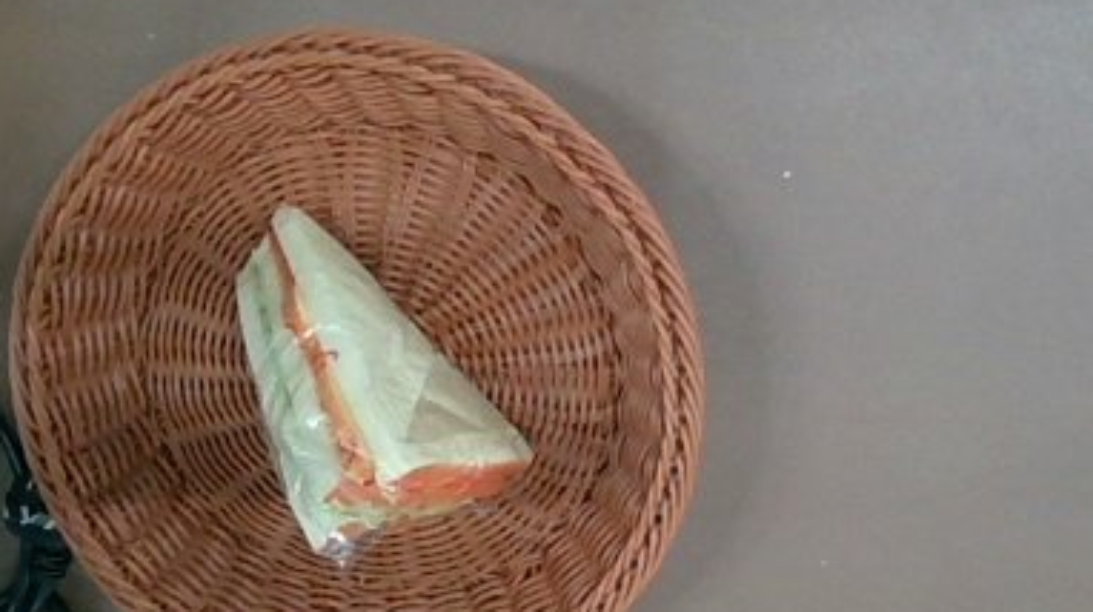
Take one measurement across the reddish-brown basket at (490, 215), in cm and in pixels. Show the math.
Physical size ≈ 29.0 cm
Edge pixels: (12, 371), (702, 371)
Size in the image = 702 − 12 = 690 px
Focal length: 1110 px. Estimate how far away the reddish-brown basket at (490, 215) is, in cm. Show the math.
Depth = focal length × physical size ÷ size in the image = 1110 × 29.0 ÷ 690 = 46.7 cm
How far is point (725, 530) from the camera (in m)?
0.519
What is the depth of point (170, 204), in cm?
48.0
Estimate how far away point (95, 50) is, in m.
0.489
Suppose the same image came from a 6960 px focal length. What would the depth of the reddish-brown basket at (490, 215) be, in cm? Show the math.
Depth = focal length × physical size ÷ size in the image = 6960 × 29.0 ÷ 690 = 292.5 cm
